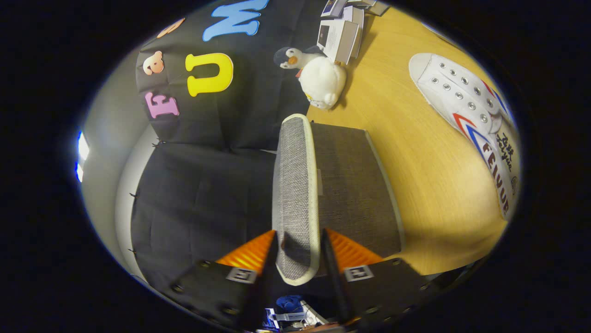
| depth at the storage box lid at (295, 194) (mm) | 142 |
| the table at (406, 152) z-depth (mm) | 196 |
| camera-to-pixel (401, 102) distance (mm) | 187 |
